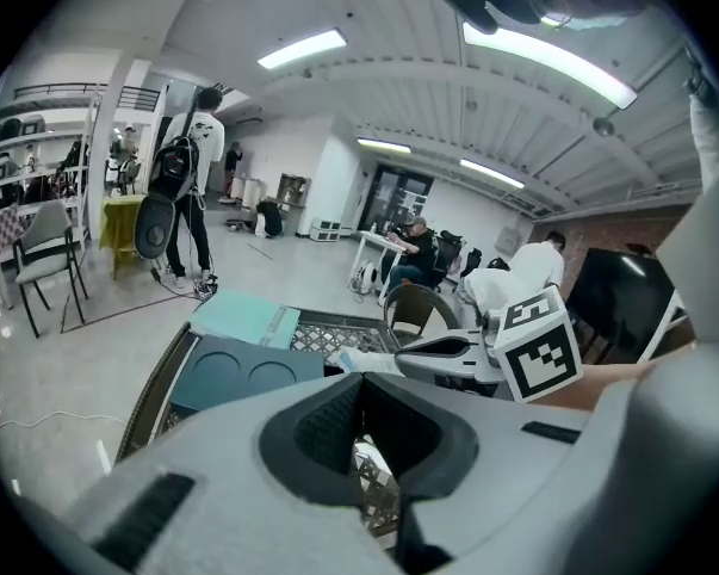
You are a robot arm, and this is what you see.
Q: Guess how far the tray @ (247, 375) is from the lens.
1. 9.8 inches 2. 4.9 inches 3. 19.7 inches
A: 1
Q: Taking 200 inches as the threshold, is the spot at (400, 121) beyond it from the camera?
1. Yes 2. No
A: 2
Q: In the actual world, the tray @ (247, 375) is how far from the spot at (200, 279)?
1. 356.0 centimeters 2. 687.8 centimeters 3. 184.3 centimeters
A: 3
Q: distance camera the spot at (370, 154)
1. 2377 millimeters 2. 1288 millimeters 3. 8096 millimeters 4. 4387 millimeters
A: 4
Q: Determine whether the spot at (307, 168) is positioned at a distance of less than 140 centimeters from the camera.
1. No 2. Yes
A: 1
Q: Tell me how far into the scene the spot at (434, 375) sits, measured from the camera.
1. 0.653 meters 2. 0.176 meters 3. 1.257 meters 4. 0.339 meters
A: 2
